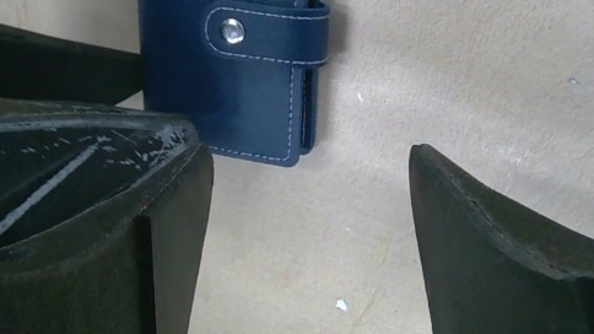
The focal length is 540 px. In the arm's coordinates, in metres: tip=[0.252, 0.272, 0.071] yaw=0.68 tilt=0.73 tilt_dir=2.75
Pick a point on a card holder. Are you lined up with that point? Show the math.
Card holder: pixel (235, 15)
Going straight down, the gripper lands at: (374, 101)
Gap right in the image ~ -0.046 m
Gap up in the image ~ 0.032 m
Image right, in the arm's axes = (cos(yaw), sin(yaw)) = (cos(0.68), sin(0.68)) = (0.778, 0.629)
Image up, in the arm's axes = (-sin(yaw), cos(yaw)) = (-0.629, 0.778)
Move = gap right * image right + gap up * image up = -0.046 * (0.778, 0.629) + 0.032 * (-0.629, 0.778) = (-0.056, -0.004) m
Target = tip + move = (0.252, 0.272) + (-0.056, -0.004) = (0.196, 0.268) m
Length of the move = sqrt((-0.056)**2 + (-0.004)**2) = 0.056 m
Lined up (within 0.02 m)? 0.056 >= 0.02, so no
